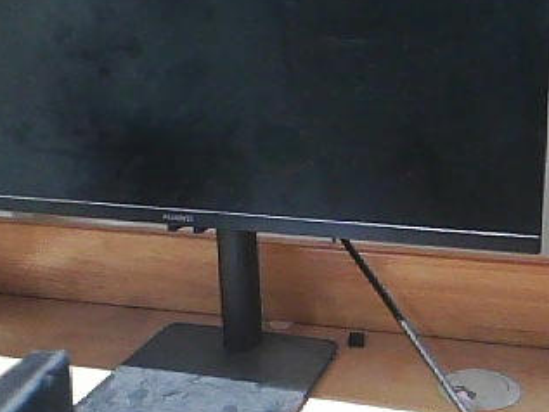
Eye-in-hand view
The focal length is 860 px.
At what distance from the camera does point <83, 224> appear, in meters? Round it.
0.91m
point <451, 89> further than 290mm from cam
yes
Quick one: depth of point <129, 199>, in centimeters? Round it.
67cm
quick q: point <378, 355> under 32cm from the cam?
no
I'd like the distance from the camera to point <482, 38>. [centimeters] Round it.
54cm
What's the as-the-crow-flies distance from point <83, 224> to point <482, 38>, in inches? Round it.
20in
